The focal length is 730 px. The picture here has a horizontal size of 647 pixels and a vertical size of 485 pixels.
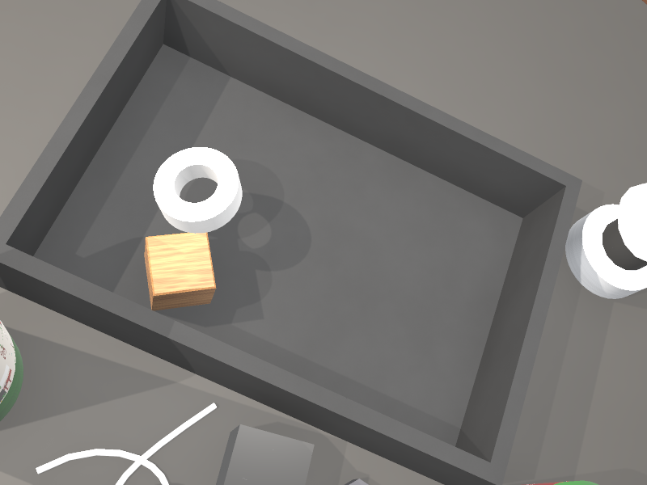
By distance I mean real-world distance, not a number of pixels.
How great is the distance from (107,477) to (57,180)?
211 millimetres

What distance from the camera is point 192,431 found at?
0.532 m

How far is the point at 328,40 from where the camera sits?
0.680 meters

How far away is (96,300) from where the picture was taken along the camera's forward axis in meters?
0.473

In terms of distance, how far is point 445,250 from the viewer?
0.631 metres

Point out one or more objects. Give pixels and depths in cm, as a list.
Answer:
- block (179,270): 52.2 cm

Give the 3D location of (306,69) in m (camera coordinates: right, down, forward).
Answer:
(-0.014, -0.140, 0.589)

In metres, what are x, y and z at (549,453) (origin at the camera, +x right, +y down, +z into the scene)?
(0.184, 0.172, 0.594)

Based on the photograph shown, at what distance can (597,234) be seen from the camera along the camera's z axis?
0.637 metres

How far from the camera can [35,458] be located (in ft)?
1.643

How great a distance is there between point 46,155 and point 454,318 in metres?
0.343

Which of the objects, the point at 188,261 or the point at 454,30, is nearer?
the point at 188,261

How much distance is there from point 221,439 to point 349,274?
0.547ft

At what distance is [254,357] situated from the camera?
0.486 metres

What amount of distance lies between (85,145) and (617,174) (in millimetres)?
493

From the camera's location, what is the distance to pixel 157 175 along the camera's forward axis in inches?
21.00

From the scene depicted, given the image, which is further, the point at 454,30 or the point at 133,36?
the point at 454,30

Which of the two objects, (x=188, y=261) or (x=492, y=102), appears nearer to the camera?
(x=188, y=261)
